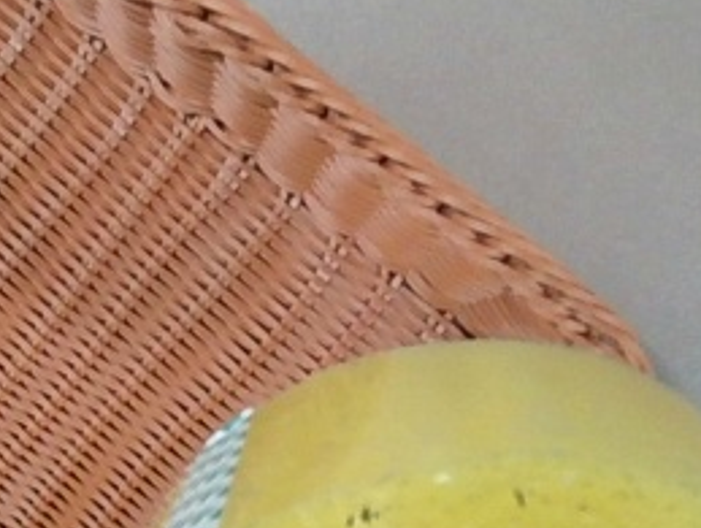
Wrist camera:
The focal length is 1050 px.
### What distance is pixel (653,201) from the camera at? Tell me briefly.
Roughly 14.4 in from the viewpoint.

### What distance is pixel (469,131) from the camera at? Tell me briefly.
Roughly 14.4 in from the viewpoint.

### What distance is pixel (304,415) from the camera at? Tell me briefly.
Roughly 5.6 in from the viewpoint.

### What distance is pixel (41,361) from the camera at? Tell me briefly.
Roughly 14.9 in from the viewpoint.

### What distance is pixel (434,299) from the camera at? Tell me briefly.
Roughly 14.3 in from the viewpoint.

